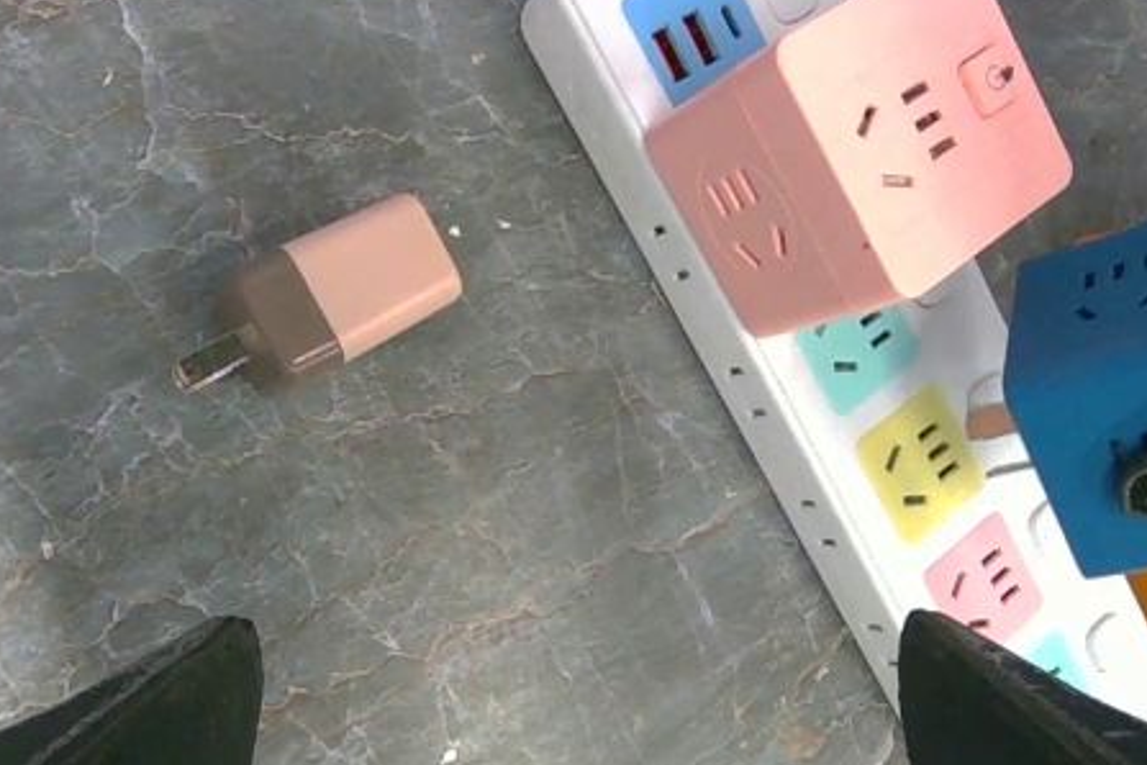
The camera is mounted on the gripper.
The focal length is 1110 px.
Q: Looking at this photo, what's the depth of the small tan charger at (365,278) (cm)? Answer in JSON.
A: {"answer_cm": 23.0}
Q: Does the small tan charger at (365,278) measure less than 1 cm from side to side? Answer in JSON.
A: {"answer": false}
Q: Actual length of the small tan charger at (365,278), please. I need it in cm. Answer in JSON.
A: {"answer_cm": 6.7}
